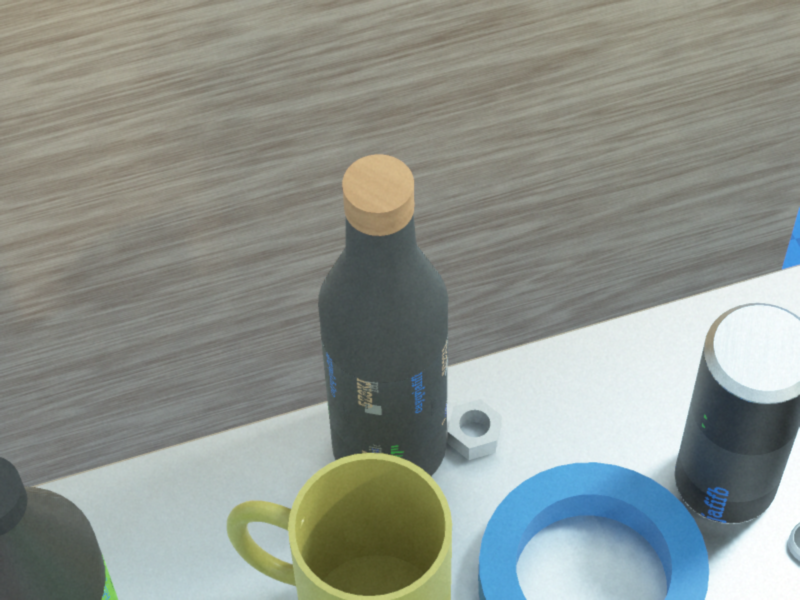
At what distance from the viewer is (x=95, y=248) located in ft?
3.988

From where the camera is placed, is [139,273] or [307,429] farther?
[139,273]

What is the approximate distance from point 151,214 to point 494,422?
1.072 feet

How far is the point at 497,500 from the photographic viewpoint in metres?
0.972

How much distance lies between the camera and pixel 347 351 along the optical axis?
86.3 centimetres

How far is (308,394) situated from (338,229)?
0.212 m

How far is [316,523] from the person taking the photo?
0.891 metres

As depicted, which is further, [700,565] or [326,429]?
[326,429]

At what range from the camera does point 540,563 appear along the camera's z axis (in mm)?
953

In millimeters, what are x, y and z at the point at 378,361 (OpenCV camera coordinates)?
(-10, 28, 861)

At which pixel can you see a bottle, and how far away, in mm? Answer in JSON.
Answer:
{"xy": [384, 325], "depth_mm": 846}

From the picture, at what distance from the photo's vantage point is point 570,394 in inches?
39.52

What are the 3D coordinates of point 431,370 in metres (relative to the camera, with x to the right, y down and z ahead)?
(0.015, 0.033, 0.887)

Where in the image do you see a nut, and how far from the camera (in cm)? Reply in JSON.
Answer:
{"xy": [479, 416], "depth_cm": 99.0}

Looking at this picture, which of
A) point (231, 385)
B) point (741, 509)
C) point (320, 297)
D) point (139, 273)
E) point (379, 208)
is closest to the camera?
point (379, 208)

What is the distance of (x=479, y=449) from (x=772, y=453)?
0.157 metres

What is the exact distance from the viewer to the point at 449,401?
100.3 centimetres

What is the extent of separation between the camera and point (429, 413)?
92.0cm

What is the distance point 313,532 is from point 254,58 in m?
0.335
